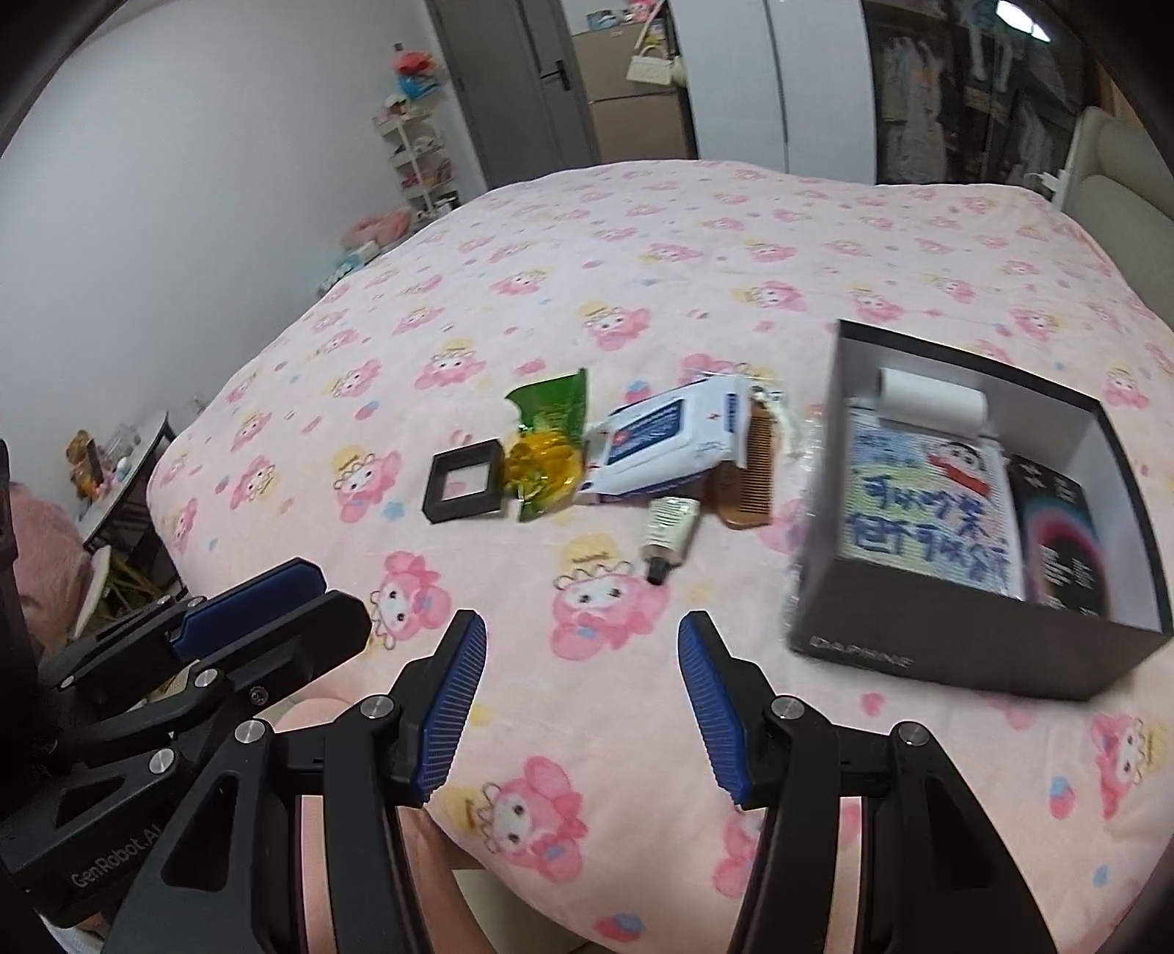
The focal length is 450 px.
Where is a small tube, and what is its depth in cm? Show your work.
Position in the image: (670, 533)
Endpoints: (645, 537), (689, 544)
Size in pixels = √((689 - 645)² + (544 - 537)²) = 45 px
Real size ≈ 3.2 cm
Depth = focal length × real size / size in pixels = 450 × 3.2 / 45 = 32.0 cm
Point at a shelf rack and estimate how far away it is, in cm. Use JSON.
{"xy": [422, 169], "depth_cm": 189.1}
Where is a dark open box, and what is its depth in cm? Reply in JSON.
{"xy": [954, 638], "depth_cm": 17.7}
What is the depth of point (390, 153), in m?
1.794
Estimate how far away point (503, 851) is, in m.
0.217
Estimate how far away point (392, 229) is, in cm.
178.2
